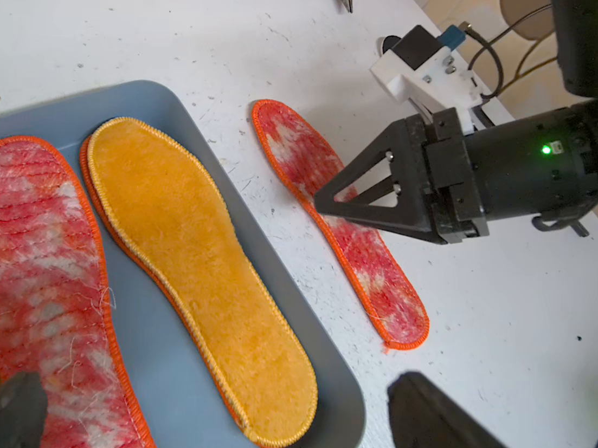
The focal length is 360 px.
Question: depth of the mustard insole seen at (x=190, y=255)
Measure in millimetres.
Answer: about 238 millimetres

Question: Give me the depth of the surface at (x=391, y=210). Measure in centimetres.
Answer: about 25.6 centimetres

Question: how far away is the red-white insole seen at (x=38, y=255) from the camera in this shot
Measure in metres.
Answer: about 0.183 metres

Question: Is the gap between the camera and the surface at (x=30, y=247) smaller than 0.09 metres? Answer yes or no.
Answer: no

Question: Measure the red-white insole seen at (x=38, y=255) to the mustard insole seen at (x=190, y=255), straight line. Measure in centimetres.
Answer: about 9.2 centimetres

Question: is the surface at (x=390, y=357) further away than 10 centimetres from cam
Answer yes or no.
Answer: yes

